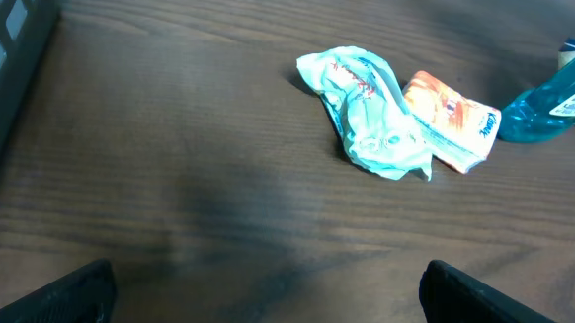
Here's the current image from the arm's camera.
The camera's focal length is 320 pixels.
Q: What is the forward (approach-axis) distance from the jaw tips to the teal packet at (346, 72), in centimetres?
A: ~16 cm.
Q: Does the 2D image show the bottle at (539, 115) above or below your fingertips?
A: Above.
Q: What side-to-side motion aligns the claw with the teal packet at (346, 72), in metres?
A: Right by 0.06 m.
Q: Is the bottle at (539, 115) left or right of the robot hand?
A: Right.
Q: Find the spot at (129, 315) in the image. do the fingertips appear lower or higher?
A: Higher.
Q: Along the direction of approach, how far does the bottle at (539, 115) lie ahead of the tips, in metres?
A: ~0.16 m.
